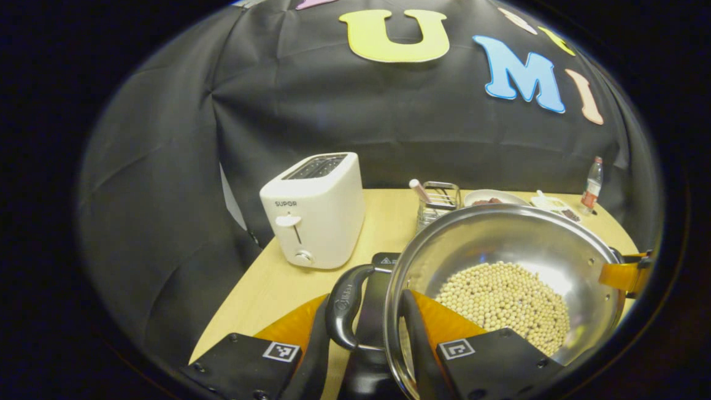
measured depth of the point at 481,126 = 0.476 m.
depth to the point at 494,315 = 0.128 m.
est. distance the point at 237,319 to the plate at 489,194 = 0.708 m.
